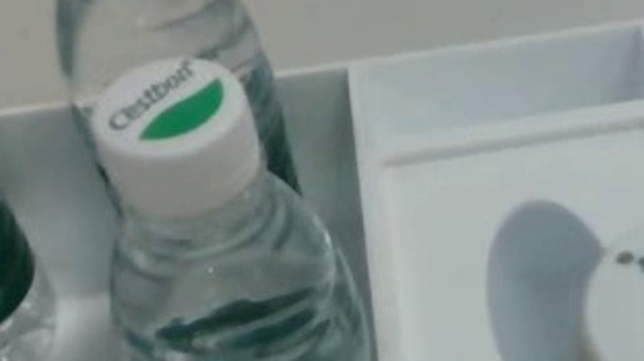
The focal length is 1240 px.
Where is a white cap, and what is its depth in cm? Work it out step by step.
Position in the image: (172, 122)
Opposite edges: (102, 162), (251, 113)
Apparent size = √((251 − 102)² + (162 − 113)²) = 157 px
Real size ≈ 3.1 cm
Depth = focal length × real size / apparent size = 1240 × 3.1 / 157 = 24.5 cm
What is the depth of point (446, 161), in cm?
39.6
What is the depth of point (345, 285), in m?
0.299
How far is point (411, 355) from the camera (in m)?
0.347
